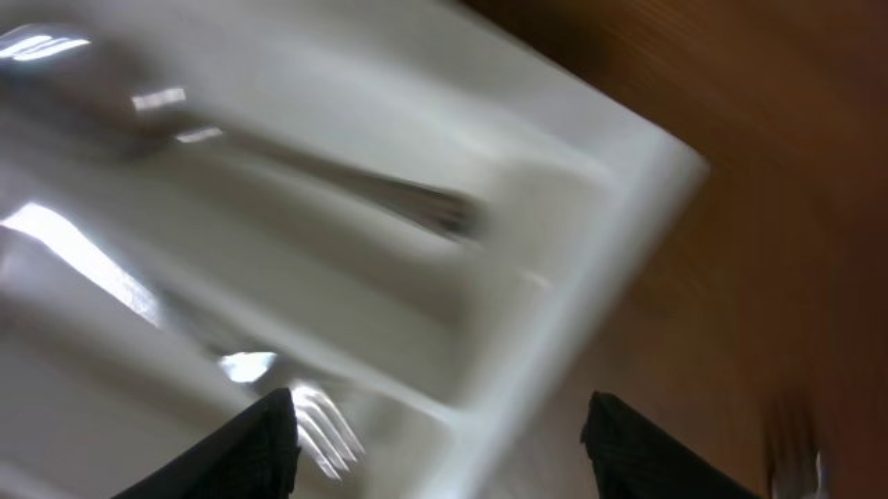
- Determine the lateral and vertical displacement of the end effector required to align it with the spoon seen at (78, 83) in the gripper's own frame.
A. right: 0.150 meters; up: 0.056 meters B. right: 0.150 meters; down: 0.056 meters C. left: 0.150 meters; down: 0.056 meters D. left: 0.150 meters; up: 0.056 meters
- D
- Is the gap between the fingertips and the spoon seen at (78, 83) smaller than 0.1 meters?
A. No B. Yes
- A
